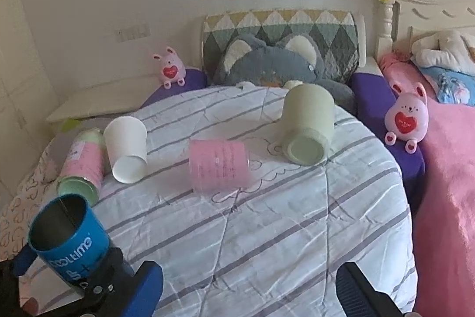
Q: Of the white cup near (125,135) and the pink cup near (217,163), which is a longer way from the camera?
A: Between the white cup near (125,135) and the pink cup near (217,163), the object deeper in the scene is the white cup.
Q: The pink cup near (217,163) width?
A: The true width of the pink cup near (217,163) is 0.066 meters.
